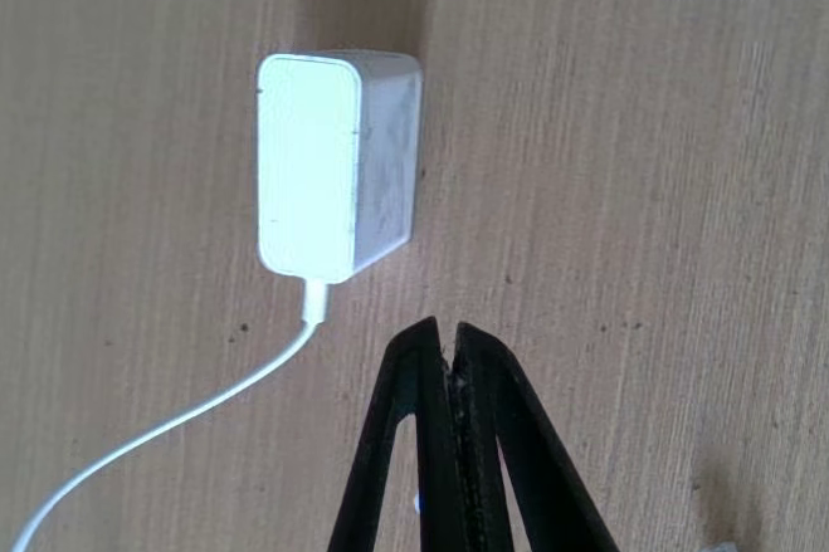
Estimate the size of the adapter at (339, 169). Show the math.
True size ≈ 5.6 cm
Edges: (339, 52), (339, 282)
Size in the image = 282 - 52 = 230 px
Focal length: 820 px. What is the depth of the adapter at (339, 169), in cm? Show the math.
Distance = focal length * true size / size in the image = 820 * 5.6 / 230 = 20.0 cm
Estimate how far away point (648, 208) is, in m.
0.224
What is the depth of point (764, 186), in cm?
21.3
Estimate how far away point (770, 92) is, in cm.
21.1
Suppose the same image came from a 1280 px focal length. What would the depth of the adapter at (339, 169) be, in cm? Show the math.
Distance = focal length * true size / size in the image = 1280 * 5.6 / 230 = 31.2 cm
